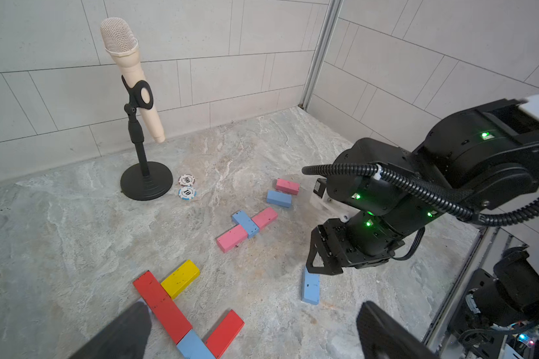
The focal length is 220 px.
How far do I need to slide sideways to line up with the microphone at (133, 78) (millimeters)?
212 to the left
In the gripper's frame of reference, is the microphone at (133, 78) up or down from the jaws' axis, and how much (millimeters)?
70 up
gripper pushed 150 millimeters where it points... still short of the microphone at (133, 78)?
Yes.
